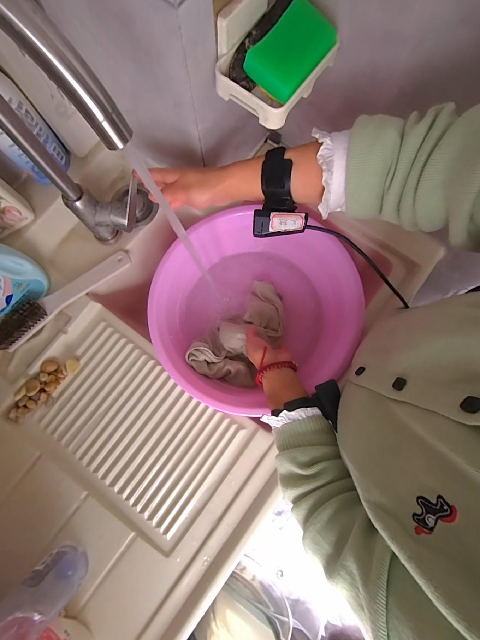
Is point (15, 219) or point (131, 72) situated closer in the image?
point (131, 72)

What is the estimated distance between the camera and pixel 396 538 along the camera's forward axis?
0.18 metres

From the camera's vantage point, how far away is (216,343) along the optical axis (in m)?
0.52

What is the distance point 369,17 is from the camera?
12.17 inches

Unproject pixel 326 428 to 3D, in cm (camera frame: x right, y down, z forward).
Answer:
(11.4, 14.7, 33.6)

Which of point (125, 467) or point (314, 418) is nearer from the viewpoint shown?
point (314, 418)

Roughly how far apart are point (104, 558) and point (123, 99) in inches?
25.93

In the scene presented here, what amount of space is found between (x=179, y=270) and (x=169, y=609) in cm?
53.4

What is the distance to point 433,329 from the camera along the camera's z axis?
24.3cm

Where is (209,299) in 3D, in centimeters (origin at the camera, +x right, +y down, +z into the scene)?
(-6.2, -3.5, 54.4)

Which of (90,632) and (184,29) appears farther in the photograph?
(90,632)

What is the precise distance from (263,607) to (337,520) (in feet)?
2.86

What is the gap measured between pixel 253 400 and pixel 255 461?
3.76 inches

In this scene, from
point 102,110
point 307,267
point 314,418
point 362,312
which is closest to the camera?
point 102,110

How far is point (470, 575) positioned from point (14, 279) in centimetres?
58.3

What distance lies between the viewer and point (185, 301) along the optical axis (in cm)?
52.9

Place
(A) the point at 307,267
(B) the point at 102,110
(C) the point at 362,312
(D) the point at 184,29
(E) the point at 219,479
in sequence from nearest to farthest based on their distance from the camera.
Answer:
(B) the point at 102,110
(D) the point at 184,29
(E) the point at 219,479
(C) the point at 362,312
(A) the point at 307,267

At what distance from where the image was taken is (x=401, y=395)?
249mm

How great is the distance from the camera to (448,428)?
7.48 inches

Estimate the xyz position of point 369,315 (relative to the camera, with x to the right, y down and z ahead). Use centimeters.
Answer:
(22.4, -0.3, 45.5)

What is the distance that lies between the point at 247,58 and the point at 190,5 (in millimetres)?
62

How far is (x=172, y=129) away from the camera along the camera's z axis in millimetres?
380

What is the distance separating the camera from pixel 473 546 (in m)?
0.15
